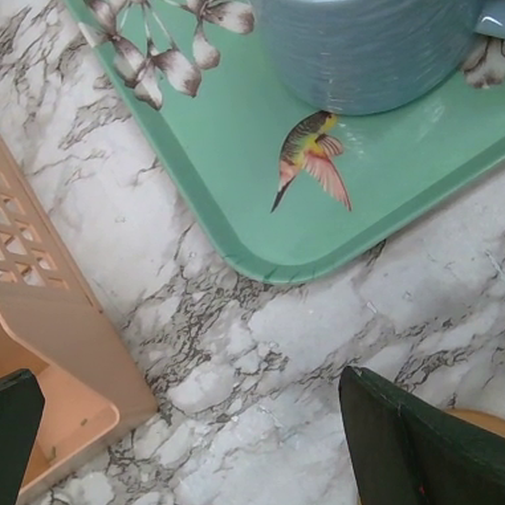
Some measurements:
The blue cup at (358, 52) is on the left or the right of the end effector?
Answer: right
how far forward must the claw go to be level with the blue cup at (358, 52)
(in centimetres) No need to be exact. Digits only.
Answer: 12
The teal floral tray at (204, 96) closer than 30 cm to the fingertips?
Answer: yes
